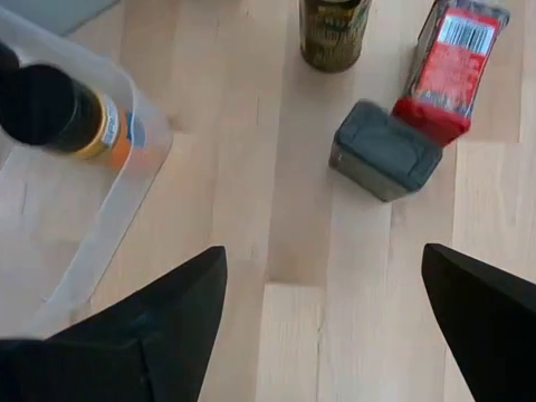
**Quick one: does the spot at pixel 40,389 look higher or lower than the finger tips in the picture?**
Lower.

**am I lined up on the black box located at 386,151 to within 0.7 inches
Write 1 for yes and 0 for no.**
0

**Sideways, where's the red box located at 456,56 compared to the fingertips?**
3.6 inches right.

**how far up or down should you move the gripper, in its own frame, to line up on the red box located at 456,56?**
2.4 inches up.

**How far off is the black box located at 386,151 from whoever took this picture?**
8.1 inches.

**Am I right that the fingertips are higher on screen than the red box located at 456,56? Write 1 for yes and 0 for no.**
0.

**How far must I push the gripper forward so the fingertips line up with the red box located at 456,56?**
5.6 inches.

